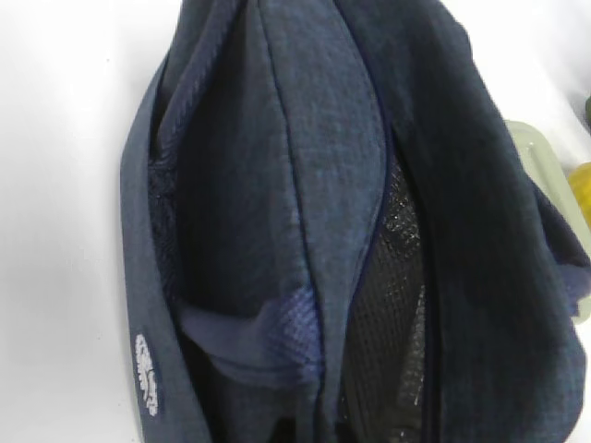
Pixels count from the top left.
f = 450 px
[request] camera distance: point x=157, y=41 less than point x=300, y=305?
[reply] nope
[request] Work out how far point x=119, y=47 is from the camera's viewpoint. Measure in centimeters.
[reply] around 35.1cm
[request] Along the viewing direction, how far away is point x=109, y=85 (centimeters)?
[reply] around 33.6cm
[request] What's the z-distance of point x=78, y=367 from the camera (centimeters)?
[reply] around 25.8cm
